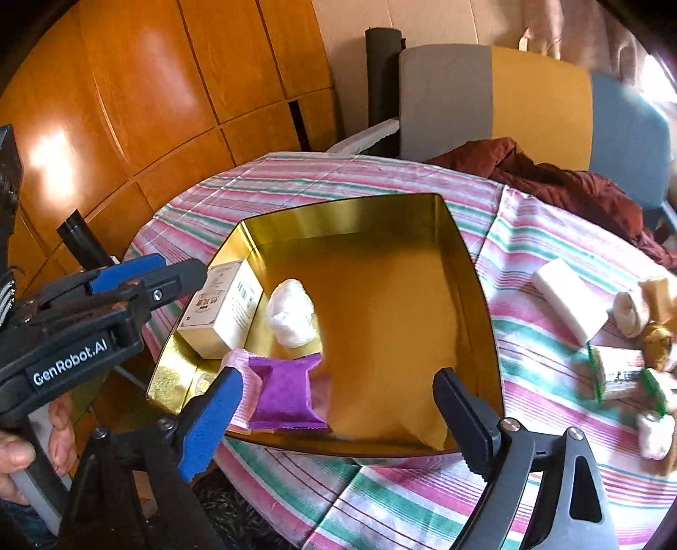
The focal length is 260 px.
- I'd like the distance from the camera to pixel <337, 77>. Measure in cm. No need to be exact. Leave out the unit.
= 106
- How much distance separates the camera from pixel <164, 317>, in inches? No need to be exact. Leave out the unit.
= 12
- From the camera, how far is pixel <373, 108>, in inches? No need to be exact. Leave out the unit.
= 37
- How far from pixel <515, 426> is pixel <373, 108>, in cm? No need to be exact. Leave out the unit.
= 124
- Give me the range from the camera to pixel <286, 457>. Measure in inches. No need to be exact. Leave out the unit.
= 7
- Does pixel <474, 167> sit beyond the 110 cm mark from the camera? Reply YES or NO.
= NO
